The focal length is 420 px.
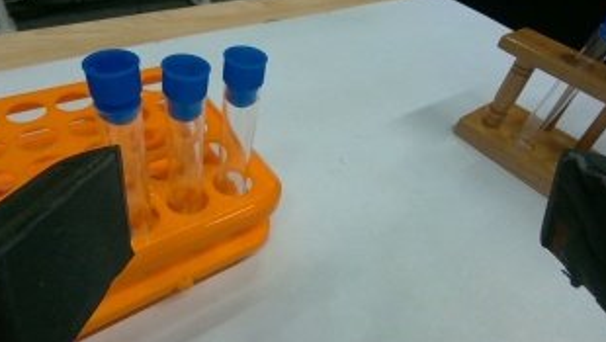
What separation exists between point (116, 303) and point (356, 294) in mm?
114

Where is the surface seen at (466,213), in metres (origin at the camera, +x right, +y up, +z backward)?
(0.105, -0.027, -0.276)

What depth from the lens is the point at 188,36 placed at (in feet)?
1.383

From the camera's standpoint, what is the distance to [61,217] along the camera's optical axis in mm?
63

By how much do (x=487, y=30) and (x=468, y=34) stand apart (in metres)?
0.039

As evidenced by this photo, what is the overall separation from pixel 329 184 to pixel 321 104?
0.293 ft

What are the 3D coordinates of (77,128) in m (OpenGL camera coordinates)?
(-0.112, 0.021, -0.206)

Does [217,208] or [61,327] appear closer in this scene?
[61,327]

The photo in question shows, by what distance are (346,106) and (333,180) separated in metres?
0.088

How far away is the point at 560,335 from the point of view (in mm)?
224

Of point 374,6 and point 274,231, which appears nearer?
point 274,231

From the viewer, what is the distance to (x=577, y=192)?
7.6 centimetres

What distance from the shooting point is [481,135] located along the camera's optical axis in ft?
1.051

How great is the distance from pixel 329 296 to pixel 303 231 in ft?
0.134

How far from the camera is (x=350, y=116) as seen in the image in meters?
0.333

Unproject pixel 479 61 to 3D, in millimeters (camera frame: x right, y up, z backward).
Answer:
(186, 115, -443)

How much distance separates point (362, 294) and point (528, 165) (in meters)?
0.166

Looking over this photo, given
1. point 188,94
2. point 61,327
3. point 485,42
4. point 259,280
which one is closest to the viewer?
point 61,327

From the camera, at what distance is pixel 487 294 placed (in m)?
0.235

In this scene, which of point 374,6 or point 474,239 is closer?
point 474,239

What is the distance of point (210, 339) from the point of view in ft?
0.628

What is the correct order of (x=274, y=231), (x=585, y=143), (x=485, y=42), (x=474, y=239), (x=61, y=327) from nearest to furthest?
(x=61, y=327)
(x=274, y=231)
(x=474, y=239)
(x=585, y=143)
(x=485, y=42)

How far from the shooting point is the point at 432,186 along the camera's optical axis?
11.43 inches
